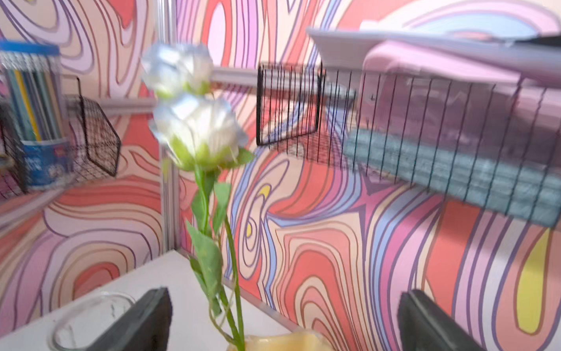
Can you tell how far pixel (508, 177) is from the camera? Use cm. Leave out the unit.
19
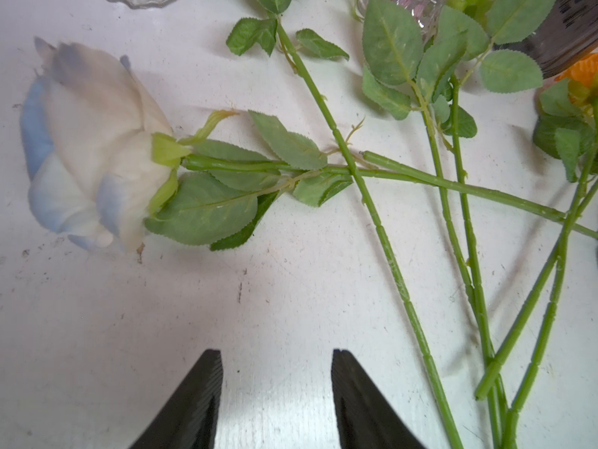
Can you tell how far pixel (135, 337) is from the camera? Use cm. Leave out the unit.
12
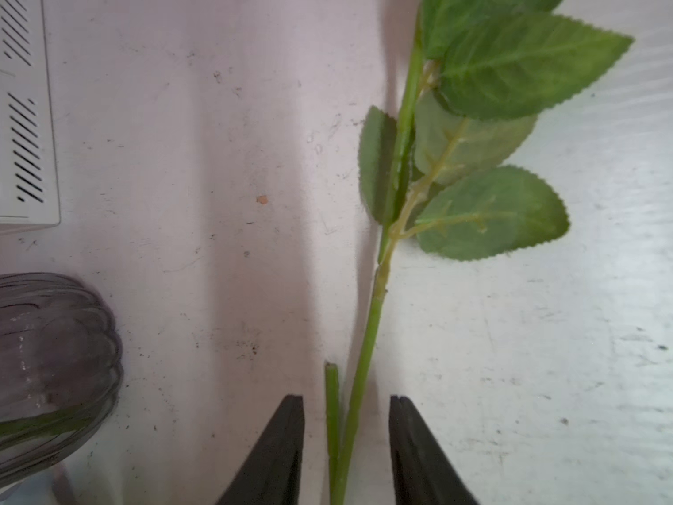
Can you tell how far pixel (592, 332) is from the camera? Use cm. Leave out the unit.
10
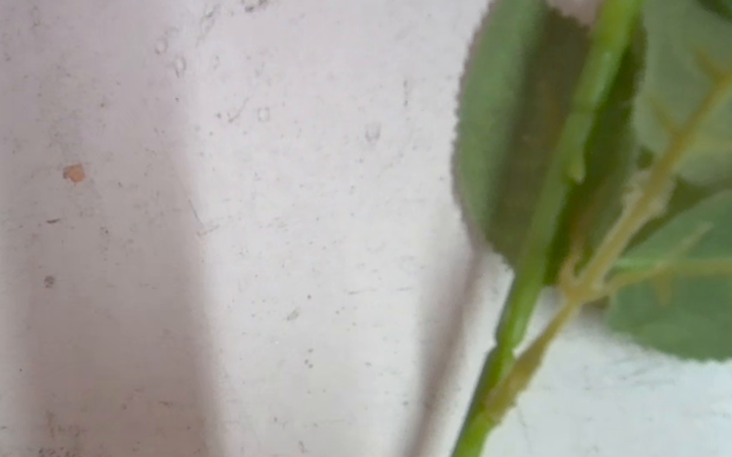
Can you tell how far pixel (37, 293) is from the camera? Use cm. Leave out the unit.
12
